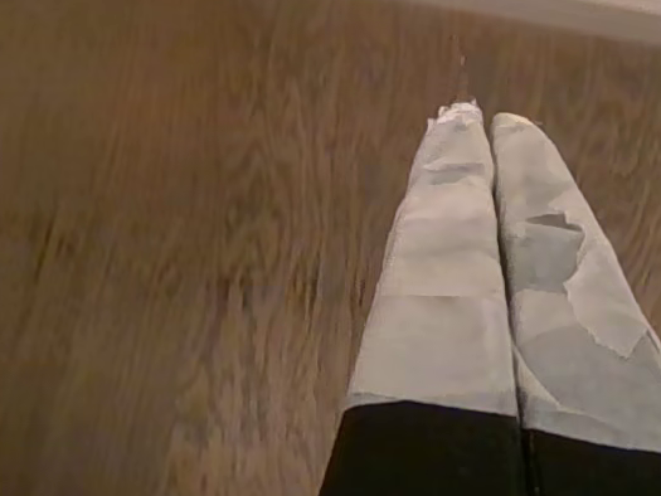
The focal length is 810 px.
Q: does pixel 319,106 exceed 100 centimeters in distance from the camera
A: No.
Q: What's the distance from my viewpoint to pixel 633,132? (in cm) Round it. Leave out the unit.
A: 69
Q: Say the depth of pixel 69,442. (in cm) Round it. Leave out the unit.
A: 65
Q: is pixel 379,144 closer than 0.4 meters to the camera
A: No.
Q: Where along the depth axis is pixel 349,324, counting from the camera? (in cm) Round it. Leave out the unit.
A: 66
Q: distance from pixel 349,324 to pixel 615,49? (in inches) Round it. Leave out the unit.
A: 13
